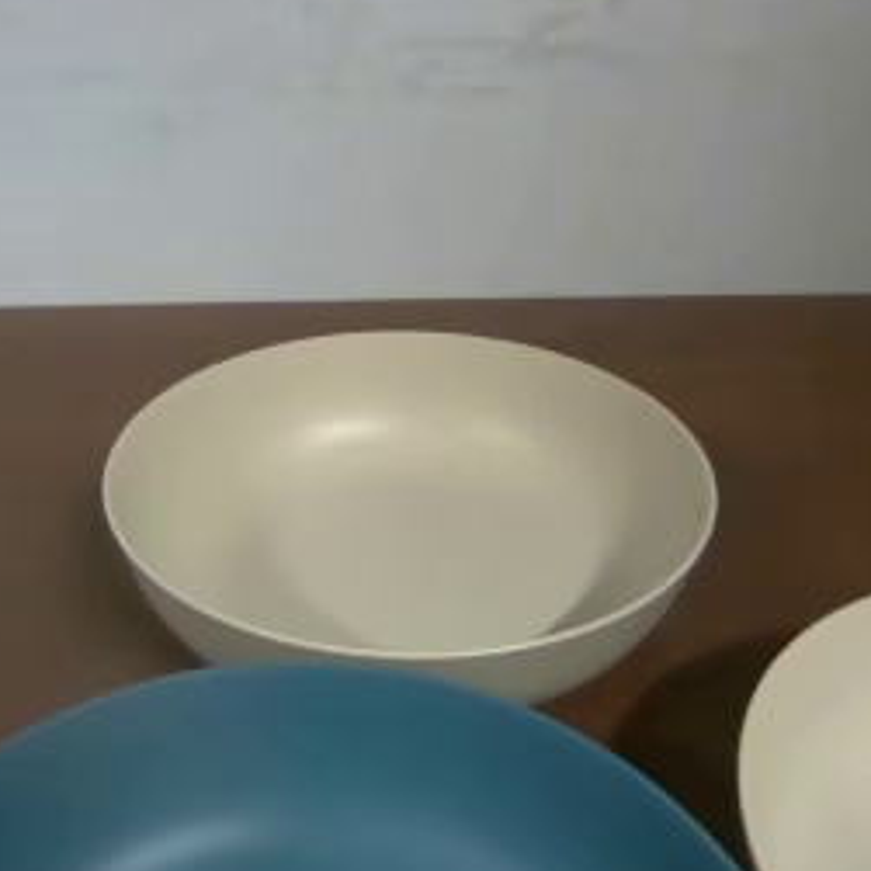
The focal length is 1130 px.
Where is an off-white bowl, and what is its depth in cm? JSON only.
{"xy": [407, 501], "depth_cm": 44.4}
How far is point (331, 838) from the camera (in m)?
0.285
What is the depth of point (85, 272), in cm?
62.6
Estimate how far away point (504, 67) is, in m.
0.567
